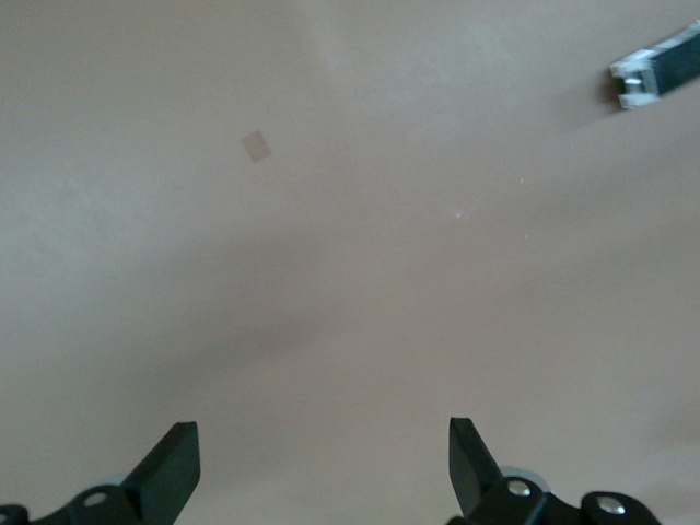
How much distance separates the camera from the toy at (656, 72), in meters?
Looks like 0.463 meters.
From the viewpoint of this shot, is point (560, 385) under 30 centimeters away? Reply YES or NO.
NO.
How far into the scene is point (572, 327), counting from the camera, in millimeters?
543 millimeters.
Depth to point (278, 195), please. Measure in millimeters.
Roughly 488 millimeters from the viewpoint.
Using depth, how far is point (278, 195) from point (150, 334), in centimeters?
Best guess: 23.9 centimeters.
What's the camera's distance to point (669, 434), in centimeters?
59.0 centimeters or so.
